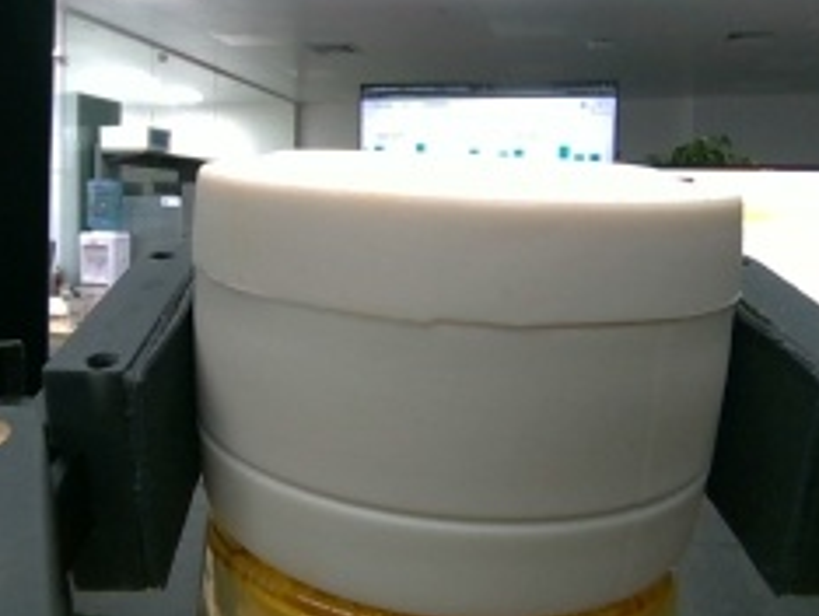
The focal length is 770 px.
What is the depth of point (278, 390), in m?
0.067
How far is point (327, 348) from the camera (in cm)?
6.4
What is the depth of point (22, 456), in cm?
6.4
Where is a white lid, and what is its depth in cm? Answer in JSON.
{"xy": [467, 379], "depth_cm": 6.1}
